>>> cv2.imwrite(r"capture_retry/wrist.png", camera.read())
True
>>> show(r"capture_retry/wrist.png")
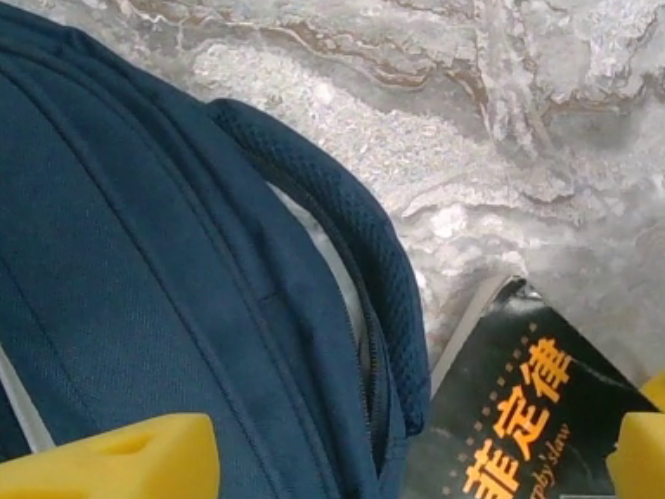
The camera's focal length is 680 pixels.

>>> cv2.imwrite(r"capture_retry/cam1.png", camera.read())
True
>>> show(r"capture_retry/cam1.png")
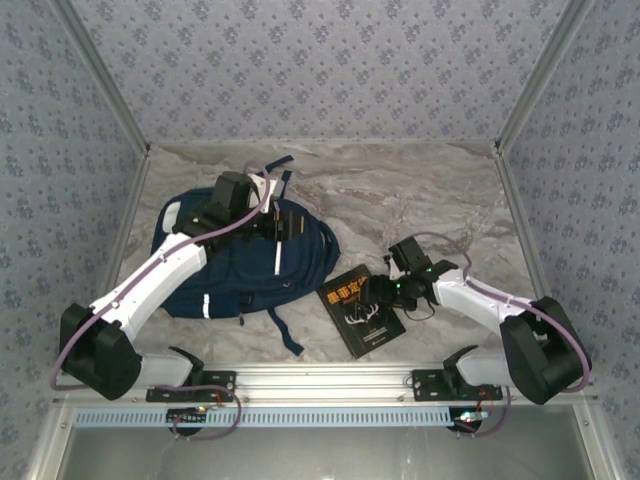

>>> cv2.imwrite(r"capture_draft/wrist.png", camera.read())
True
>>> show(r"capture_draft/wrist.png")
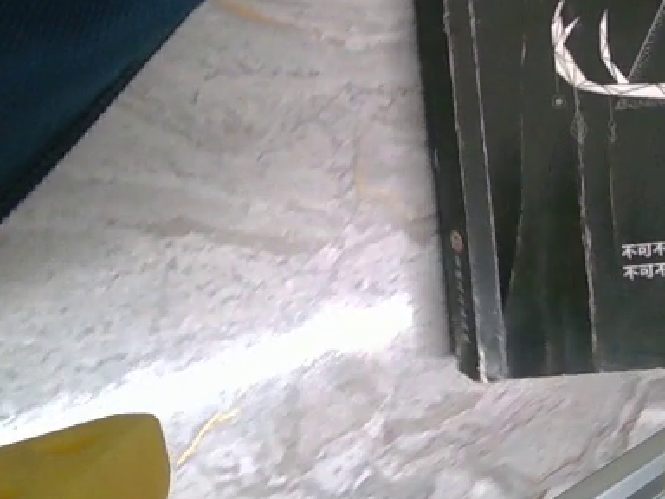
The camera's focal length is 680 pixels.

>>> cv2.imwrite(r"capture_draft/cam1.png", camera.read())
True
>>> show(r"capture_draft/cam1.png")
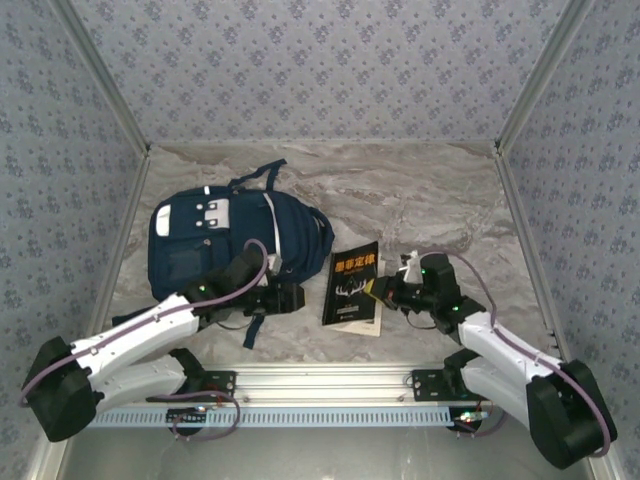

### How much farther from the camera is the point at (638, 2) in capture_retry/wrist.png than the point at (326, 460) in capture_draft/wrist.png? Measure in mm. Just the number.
271

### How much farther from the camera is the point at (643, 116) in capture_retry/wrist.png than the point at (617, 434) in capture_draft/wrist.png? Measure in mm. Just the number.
187

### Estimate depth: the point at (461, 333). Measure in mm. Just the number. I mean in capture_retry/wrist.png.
320

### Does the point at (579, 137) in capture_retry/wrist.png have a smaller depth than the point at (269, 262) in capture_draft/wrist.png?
No

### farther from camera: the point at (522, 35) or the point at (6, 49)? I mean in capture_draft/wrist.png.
point at (522, 35)

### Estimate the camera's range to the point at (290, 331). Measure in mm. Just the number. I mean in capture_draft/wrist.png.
186

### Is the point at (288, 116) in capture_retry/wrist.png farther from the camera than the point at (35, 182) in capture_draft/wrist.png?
Yes

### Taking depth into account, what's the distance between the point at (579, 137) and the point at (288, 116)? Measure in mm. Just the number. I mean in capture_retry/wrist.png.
194

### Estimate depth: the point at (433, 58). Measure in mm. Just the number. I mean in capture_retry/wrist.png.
379

